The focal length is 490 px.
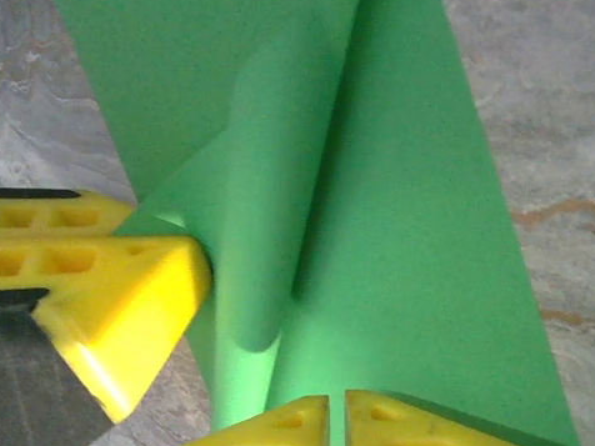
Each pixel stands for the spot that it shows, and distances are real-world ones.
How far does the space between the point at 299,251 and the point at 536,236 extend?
1.74 inches

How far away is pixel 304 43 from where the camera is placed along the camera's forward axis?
8.2 cm

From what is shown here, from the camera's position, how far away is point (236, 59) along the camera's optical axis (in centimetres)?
10.0

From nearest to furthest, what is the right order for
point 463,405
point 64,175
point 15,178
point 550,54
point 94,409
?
point 550,54 < point 463,405 < point 94,409 < point 64,175 < point 15,178

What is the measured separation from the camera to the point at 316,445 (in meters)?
0.069

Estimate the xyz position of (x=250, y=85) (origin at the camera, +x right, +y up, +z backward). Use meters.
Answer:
(-0.008, 0.024, -0.087)

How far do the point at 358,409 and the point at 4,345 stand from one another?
0.065m

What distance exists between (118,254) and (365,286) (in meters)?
0.055

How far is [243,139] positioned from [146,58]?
0.162ft

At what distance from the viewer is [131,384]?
10.7 centimetres

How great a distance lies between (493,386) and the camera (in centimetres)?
7.8

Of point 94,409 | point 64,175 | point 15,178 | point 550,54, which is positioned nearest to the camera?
point 550,54

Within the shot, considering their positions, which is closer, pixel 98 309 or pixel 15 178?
pixel 98 309

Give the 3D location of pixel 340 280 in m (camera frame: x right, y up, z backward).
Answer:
(0.008, -0.011, -0.093)

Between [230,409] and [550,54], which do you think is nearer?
[550,54]

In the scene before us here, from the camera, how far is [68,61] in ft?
0.493

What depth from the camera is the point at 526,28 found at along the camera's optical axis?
0.204 ft

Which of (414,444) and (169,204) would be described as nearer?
(414,444)

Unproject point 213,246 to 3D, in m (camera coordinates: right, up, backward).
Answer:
(-0.020, -0.006, -0.117)

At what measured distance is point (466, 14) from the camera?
0.067 metres

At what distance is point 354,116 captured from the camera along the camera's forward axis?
0.082m
